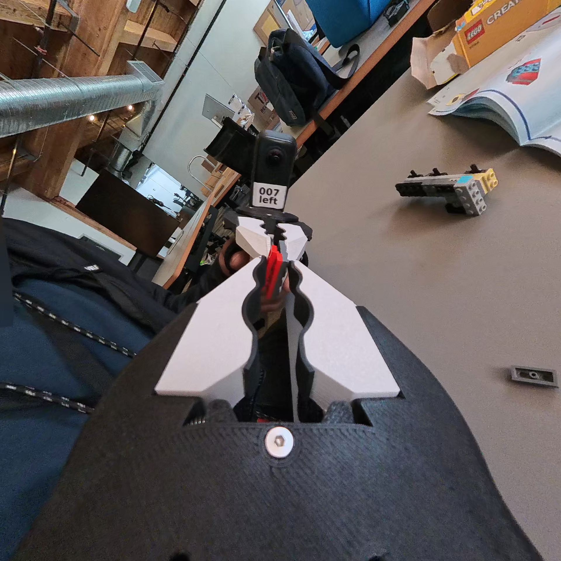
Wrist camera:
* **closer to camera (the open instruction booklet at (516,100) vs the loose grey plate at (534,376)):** the loose grey plate
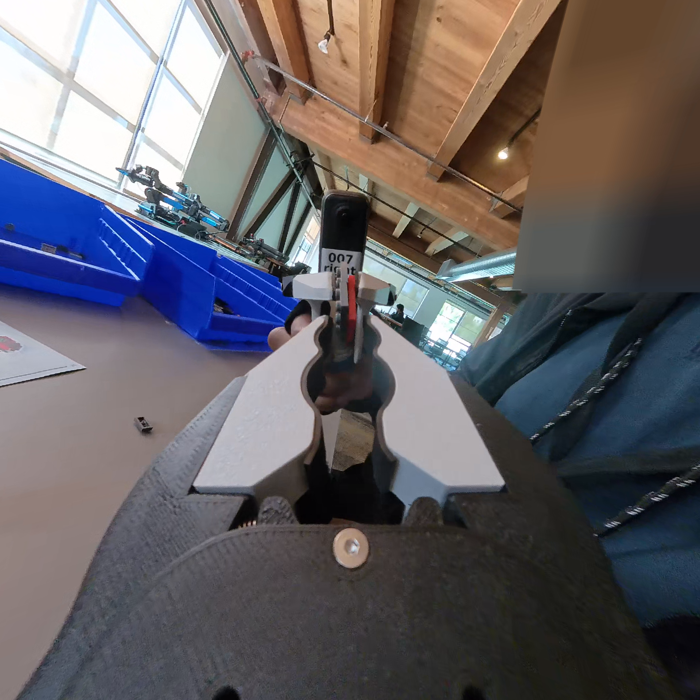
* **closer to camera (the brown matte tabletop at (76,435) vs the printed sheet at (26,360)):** the brown matte tabletop
